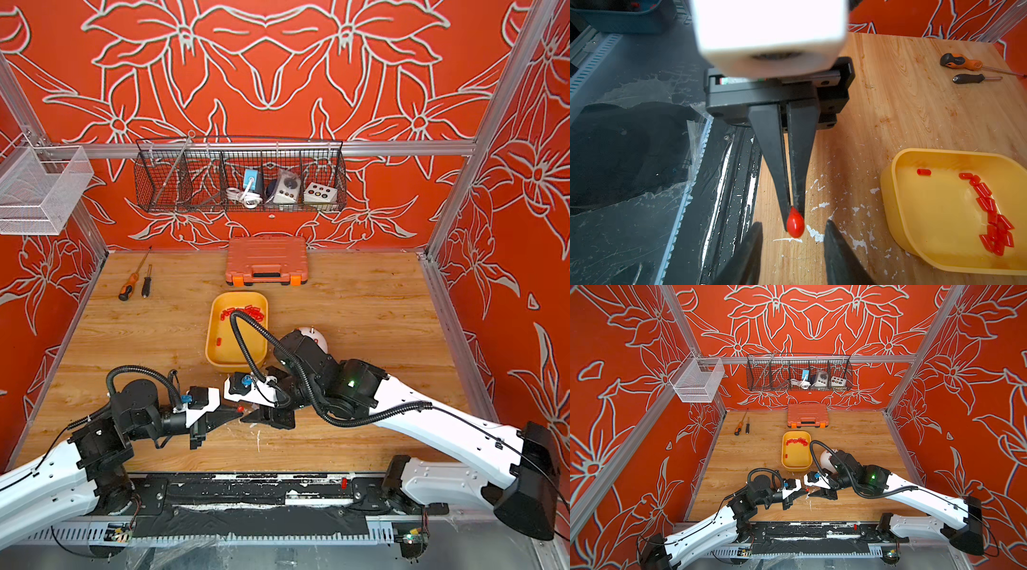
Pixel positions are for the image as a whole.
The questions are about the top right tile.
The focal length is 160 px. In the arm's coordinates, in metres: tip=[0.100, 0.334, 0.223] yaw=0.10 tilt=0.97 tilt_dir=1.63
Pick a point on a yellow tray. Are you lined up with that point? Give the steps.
Yellow tray: at (889, 177)
Spot straight below the gripper: (794, 229)
Error right in the picture ~ 0.171 m
Error up in the picture ~ 0.077 m
Picture right, in the arm's axes = (cos(yaw), sin(yaw)) = (cos(0.10), sin(0.10)) = (0.995, 0.100)
Picture up, in the arm's axes = (-sin(yaw), cos(yaw)) = (-0.100, 0.995)
Move = error right * picture right + error up * picture up = 0.171 * (0.995, 0.100) + 0.077 * (-0.100, 0.995) = (0.162, 0.094) m
Target = tip + move = (0.100, 0.334) + (0.162, 0.094) = (0.262, 0.428) m
Length of the move = sqrt(0.162**2 + 0.094**2) = 0.187 m
Lined up (within 0.02 m)? 0.187 >= 0.02, so no
